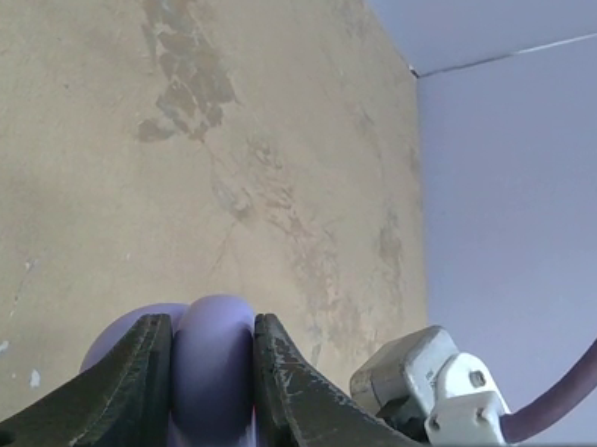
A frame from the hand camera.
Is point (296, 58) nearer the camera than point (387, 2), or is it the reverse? point (296, 58)
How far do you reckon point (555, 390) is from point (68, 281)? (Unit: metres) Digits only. 0.203
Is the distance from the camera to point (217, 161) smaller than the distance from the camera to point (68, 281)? No.
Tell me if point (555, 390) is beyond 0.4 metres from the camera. No.
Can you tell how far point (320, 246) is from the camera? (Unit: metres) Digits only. 0.520
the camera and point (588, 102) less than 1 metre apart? Yes.
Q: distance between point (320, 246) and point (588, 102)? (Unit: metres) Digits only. 0.512
